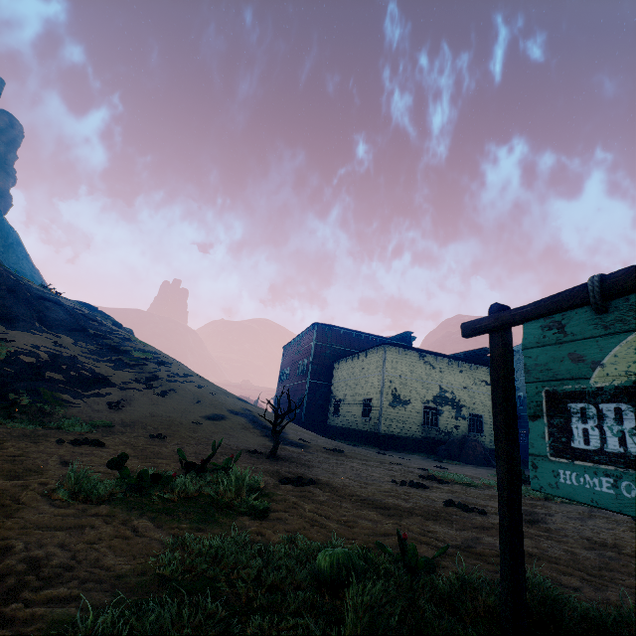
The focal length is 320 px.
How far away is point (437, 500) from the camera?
618cm

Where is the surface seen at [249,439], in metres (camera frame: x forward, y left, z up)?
(11.85, 2.54, -4.54)

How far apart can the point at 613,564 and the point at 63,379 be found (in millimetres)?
16077

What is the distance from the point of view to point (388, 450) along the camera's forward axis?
69.6 feet

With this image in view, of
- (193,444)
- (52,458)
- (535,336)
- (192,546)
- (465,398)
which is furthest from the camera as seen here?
(465,398)

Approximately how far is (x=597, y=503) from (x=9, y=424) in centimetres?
1100

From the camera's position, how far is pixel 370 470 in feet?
30.0

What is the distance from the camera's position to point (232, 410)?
16203 millimetres

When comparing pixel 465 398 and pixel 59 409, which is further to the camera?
pixel 465 398

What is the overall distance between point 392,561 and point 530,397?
6.31 feet

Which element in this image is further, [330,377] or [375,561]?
[330,377]

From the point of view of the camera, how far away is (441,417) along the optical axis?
23.0 meters

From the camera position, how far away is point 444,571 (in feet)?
9.52

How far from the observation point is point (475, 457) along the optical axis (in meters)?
19.1

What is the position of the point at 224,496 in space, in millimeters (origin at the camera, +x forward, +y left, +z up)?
(4137, 1222, -2320)

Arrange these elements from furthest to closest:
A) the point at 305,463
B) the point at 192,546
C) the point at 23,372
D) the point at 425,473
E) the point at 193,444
the point at 23,372, the point at 425,473, the point at 193,444, the point at 305,463, the point at 192,546

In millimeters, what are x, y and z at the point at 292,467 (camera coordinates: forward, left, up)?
(7605, 606, -3577)

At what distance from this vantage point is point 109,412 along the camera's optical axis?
1167 centimetres

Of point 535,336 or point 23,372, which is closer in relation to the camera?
point 535,336

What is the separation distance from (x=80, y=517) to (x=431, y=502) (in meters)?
5.44

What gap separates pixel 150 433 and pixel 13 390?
4.77 m

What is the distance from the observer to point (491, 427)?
79.3 ft

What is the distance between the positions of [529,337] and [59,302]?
24.6m
